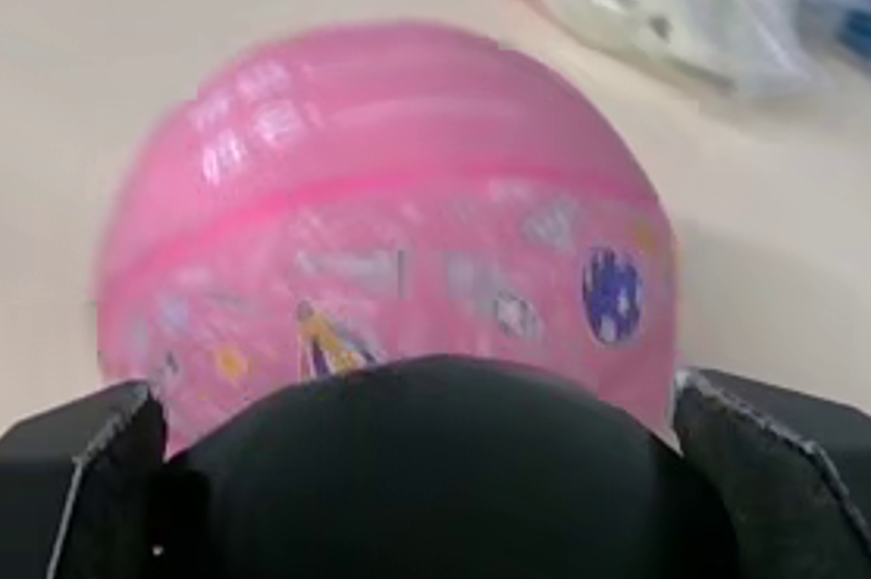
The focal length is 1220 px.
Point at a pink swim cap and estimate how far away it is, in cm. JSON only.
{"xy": [383, 192], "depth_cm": 31.8}
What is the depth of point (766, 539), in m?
0.080
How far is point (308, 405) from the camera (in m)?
0.094
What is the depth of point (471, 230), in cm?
31.6
